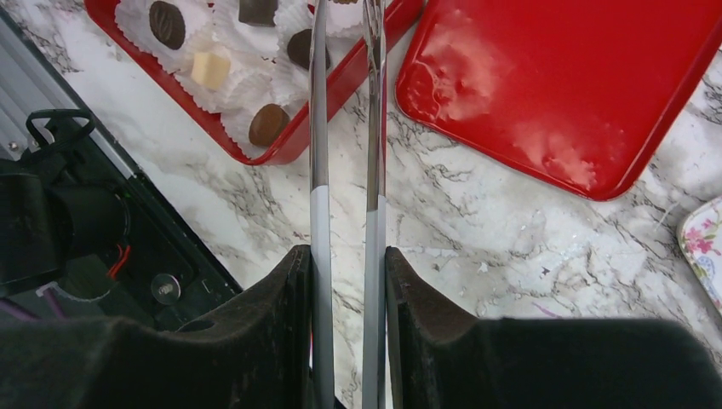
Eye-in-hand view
Q: To push the red lid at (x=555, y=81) aside, should the gripper travel along the left or right part of the frame?
A: right
Q: Suppose a toy car drives from the red lid straight to the photo's right side. Does it have to cross the middle of the photo?
A: no
